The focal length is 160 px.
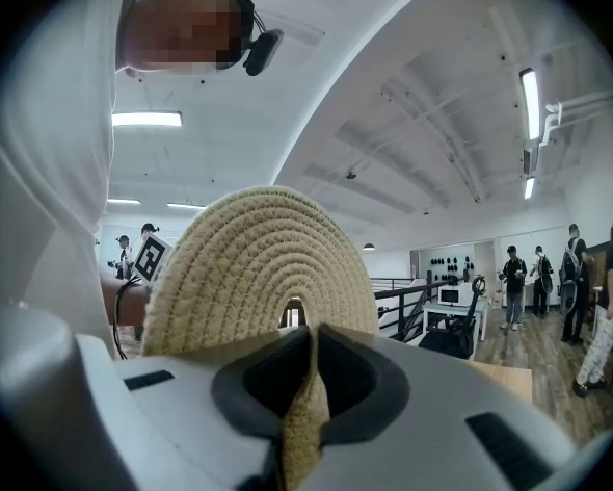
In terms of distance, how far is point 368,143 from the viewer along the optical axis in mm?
2540

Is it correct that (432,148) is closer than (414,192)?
Yes

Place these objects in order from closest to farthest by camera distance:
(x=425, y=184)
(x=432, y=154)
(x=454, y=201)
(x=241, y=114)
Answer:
(x=241, y=114), (x=432, y=154), (x=425, y=184), (x=454, y=201)

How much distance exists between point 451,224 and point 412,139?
413.2 centimetres

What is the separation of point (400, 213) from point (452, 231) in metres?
2.122

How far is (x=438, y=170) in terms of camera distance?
2.808m

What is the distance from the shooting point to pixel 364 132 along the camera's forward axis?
231.0 cm

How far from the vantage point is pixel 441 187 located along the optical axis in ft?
11.365

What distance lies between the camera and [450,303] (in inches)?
60.09

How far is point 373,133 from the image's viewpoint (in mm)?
2294

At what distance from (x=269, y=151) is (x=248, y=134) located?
1.851 feet

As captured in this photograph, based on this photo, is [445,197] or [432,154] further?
[445,197]

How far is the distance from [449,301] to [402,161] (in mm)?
2903

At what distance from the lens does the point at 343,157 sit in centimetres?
310.3

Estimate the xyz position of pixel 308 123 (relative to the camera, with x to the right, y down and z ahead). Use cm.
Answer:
(0.4, -79.0, 87.0)

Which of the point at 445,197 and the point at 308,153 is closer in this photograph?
the point at 308,153

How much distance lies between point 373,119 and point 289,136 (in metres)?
1.492

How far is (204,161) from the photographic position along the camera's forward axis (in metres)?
3.071

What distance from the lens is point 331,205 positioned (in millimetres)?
5559

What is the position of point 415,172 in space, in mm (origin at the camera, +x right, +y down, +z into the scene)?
(2597, -1791, 3116)

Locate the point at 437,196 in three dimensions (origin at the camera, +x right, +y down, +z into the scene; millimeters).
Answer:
(4110, -1588, 3916)

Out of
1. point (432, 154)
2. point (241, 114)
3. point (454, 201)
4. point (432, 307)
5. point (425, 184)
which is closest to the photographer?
point (432, 307)

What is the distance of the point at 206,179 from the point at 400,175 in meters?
4.978
